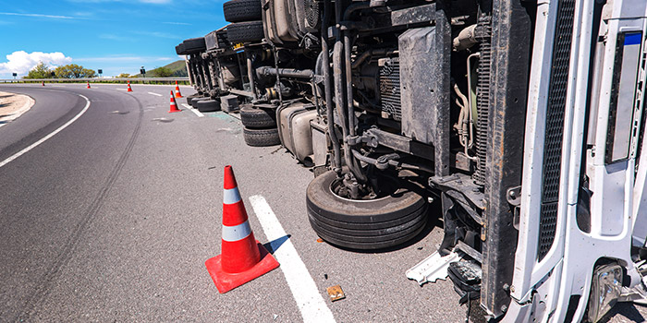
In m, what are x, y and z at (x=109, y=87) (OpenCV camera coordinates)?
(-19.43, -6.76, 31.80)

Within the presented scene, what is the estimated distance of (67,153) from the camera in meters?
6.80

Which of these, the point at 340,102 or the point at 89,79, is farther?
the point at 89,79

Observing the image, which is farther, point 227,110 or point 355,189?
point 227,110

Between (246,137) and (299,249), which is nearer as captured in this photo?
(299,249)

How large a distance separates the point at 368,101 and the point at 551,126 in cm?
152

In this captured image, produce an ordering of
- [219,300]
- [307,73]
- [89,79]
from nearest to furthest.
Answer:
[219,300]
[307,73]
[89,79]

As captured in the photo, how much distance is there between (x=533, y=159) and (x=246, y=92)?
770cm

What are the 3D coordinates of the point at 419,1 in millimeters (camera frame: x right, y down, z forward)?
(599, -1003, 2191)

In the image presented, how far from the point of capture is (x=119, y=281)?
2.65 meters

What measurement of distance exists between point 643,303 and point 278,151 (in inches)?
196

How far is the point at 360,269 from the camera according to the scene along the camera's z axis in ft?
8.61

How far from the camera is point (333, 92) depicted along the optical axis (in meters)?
3.48

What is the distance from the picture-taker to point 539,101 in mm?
1496

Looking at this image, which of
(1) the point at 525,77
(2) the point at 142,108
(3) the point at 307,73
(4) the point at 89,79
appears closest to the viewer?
(1) the point at 525,77

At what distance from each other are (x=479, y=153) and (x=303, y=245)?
1.71 metres

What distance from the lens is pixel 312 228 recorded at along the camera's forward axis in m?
3.11

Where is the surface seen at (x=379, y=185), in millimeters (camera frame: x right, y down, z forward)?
(514, 216, 3217)

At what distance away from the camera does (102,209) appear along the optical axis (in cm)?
407

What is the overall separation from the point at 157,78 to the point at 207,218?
94.5ft

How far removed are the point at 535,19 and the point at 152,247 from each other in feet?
10.6

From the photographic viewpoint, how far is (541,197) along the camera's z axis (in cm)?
163

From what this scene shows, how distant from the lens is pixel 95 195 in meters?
4.53
